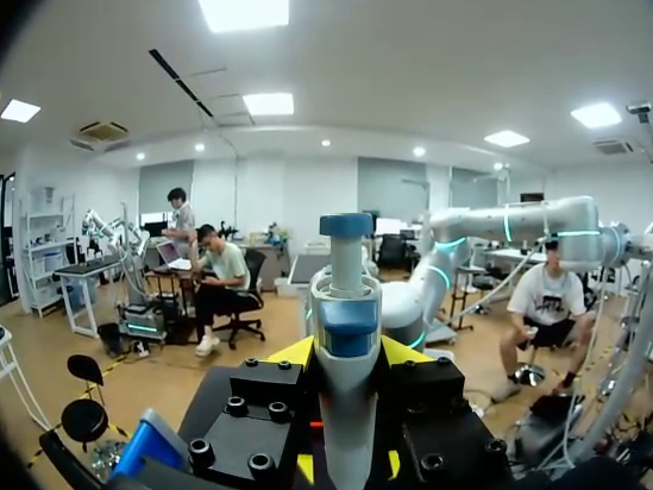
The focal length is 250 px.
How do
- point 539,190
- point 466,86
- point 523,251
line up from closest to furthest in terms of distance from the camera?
point 466,86
point 523,251
point 539,190

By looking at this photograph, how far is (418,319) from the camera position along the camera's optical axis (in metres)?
0.40

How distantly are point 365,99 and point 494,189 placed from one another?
16.336ft

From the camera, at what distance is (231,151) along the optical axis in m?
4.61

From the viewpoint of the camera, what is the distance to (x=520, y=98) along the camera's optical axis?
182.4cm

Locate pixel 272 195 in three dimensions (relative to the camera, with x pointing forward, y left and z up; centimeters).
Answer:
(509.8, 111.6, 101.8)

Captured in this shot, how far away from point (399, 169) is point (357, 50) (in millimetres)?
3907

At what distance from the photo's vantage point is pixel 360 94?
2.55 m

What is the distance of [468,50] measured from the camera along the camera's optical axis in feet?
4.43

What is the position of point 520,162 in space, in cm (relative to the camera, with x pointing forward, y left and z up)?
(410.1, -419.3, 182.6)

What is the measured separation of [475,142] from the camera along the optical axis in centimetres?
374.5

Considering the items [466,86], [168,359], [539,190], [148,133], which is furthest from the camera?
[539,190]

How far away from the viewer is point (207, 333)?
1.95 m

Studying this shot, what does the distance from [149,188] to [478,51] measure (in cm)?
655.6

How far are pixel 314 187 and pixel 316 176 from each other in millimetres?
233

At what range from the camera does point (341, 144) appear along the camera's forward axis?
14.470 ft

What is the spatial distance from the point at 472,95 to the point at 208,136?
3808 mm

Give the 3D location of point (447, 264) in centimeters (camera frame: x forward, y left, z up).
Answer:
(61.0, -31.8, -5.2)

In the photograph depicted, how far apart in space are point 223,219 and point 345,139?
3.00m

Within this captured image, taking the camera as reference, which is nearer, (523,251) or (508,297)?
(523,251)

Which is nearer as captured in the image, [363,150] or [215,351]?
[215,351]

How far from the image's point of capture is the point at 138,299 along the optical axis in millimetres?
2173

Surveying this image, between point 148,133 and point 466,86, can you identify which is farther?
point 148,133
